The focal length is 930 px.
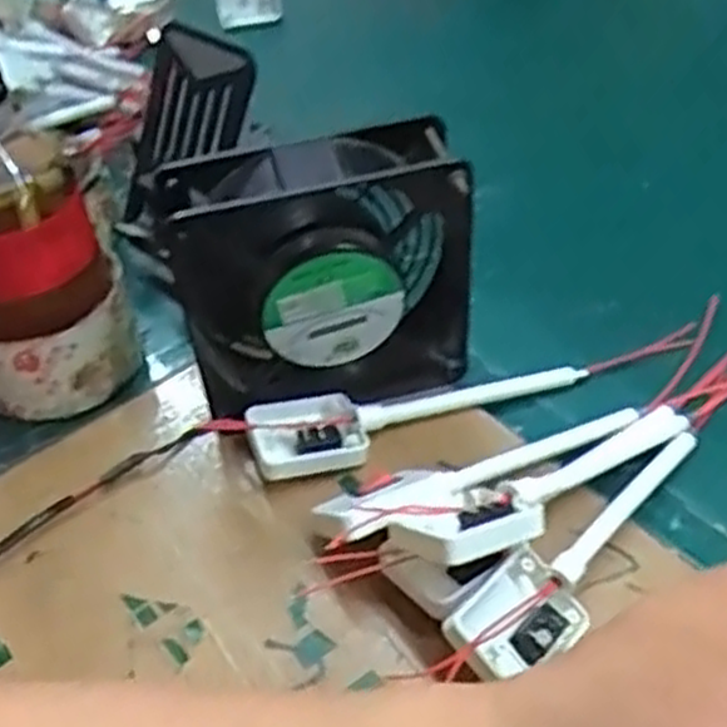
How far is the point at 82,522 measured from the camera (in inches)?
15.23

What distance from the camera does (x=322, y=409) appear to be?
414 mm

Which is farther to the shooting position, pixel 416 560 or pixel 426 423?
pixel 426 423

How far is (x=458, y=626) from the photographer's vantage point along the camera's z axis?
1.034 feet

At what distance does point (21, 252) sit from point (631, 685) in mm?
287

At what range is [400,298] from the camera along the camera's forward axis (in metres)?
0.387

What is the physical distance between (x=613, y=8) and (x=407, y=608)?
62.4 centimetres

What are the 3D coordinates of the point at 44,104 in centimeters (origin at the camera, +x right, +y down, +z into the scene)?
(-18.2, -14.8, 52.9)

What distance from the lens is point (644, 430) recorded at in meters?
0.401

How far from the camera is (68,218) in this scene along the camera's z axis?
379 mm

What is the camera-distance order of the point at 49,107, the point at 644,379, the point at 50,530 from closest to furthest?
the point at 50,530, the point at 644,379, the point at 49,107

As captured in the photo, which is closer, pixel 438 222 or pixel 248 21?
pixel 438 222

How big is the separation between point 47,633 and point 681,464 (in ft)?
0.869

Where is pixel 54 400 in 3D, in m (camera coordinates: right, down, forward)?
(-0.143, 0.017, 0.425)

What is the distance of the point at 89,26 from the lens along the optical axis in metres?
0.678

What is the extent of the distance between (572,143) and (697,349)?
18.0cm

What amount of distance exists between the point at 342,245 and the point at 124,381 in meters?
0.143

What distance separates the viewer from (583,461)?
382 millimetres

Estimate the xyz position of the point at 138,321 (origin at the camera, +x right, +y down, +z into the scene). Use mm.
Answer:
(-114, -21, 468)

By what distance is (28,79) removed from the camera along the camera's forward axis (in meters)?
0.499

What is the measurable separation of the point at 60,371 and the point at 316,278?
0.433ft

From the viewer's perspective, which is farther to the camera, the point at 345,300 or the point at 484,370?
the point at 484,370

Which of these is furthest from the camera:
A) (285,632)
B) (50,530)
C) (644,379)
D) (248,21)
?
(248,21)
